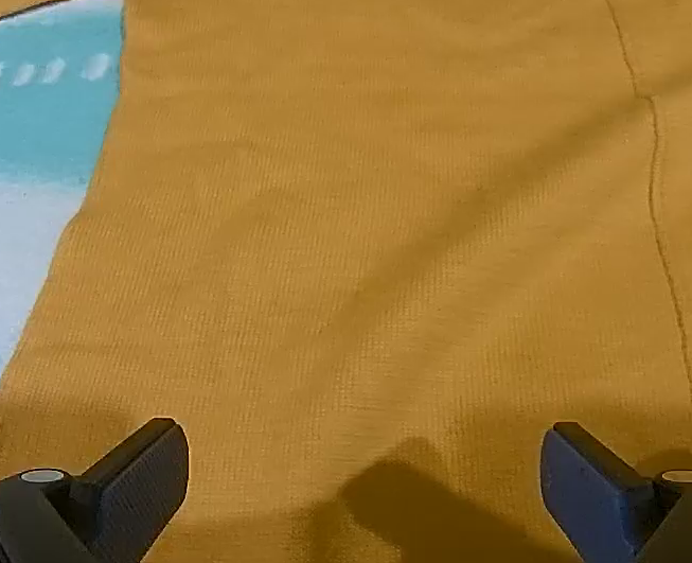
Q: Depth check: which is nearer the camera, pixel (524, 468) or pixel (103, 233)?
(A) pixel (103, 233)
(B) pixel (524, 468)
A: B
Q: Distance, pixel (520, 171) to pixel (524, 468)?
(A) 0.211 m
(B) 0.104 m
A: B
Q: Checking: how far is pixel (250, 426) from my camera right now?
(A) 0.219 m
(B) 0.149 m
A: A
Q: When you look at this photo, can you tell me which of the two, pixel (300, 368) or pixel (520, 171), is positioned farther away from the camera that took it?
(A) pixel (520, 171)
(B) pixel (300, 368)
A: A
